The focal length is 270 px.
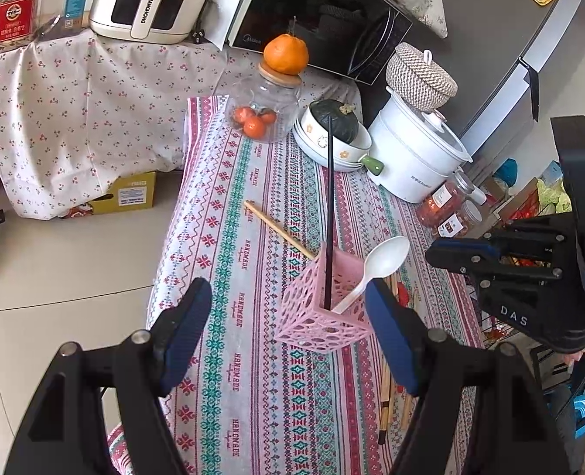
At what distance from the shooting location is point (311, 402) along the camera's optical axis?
25.4 centimetres

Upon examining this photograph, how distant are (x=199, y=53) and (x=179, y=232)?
38.4 centimetres

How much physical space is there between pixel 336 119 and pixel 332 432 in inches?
19.01

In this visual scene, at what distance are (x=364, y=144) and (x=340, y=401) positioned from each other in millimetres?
462

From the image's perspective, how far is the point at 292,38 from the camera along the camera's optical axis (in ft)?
1.155

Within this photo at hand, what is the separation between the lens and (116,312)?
0.469 meters

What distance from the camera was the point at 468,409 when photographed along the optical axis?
31.5 centimetres

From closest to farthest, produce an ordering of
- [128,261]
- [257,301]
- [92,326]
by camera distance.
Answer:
1. [257,301]
2. [92,326]
3. [128,261]

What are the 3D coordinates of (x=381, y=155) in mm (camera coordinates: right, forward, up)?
(190, 529, 172)

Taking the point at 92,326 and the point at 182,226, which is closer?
the point at 182,226

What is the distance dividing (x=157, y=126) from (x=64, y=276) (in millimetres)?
411

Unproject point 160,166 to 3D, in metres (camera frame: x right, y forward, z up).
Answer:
(-0.316, 0.570, 0.165)

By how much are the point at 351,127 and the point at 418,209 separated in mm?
263

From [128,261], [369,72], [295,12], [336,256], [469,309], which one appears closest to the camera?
[336,256]

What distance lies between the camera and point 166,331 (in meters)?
0.077

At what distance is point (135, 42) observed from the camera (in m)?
0.338

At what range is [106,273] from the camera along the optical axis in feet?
1.633

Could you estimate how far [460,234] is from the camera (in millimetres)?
512

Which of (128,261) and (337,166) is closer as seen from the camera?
(337,166)

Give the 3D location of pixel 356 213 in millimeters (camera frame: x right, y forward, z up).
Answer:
(117, 480, 42)

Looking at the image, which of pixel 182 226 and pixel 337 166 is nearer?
pixel 182 226

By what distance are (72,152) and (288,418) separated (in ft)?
1.929

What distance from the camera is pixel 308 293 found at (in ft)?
0.789
